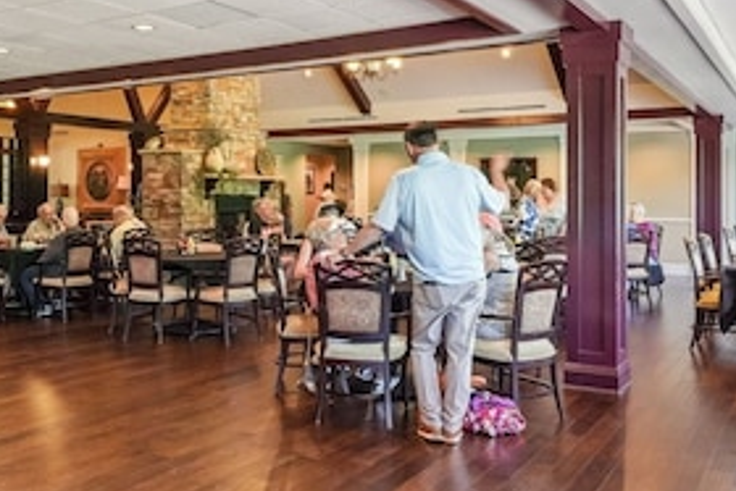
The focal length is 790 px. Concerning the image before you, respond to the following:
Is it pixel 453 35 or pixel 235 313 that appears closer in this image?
pixel 453 35

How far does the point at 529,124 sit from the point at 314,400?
9684 mm

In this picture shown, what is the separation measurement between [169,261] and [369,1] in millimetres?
3019

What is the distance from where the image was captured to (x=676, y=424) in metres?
4.79

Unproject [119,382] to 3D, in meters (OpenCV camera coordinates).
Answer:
(-1.73, 0.94, 5.33)

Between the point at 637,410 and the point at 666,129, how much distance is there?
10654 mm

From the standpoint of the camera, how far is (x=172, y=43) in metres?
6.40

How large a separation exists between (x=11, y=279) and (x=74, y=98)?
5954 mm

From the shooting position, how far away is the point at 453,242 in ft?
13.1

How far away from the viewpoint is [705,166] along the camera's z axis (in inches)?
471

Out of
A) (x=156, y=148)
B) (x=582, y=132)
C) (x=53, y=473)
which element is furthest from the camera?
(x=156, y=148)

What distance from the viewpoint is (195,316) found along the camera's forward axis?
7.09 metres

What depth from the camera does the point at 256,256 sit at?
705cm

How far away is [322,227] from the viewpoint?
6313 millimetres

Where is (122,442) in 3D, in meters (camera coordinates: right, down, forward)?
(-1.29, 1.02, 4.03)

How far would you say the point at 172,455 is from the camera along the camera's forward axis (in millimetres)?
3858

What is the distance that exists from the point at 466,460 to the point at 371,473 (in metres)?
0.53

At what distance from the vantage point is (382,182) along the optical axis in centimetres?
1652

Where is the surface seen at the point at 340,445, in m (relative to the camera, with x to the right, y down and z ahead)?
(-0.16, 1.03, 4.13)

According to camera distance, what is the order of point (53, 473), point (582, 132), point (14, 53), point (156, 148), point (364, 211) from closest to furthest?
point (53, 473), point (582, 132), point (14, 53), point (156, 148), point (364, 211)

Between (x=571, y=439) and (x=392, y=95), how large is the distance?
10620mm

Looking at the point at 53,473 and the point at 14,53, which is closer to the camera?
the point at 53,473
